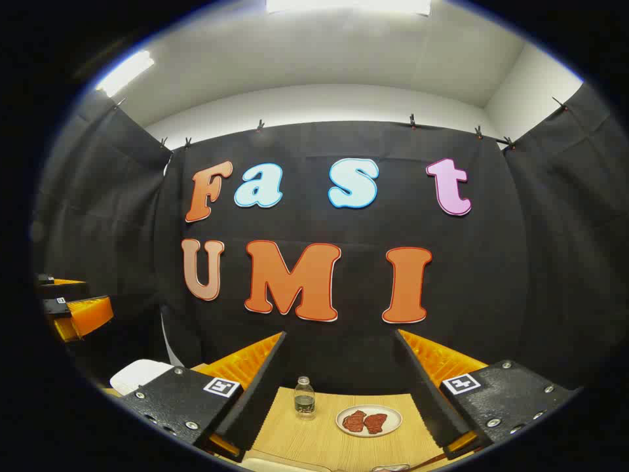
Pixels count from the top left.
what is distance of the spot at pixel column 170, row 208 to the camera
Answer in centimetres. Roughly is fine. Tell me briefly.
Somewhere near 90cm.

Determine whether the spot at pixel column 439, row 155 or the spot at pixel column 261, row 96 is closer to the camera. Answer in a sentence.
The spot at pixel column 439, row 155 is in front.

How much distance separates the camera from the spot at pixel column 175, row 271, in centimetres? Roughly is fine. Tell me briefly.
85cm.

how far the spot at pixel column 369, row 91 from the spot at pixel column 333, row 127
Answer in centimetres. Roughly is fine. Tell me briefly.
Straight line: 137cm.

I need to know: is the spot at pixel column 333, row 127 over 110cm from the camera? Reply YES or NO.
NO

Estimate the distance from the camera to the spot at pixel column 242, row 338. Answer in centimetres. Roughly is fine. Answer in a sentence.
It's roughly 72cm from the lens.

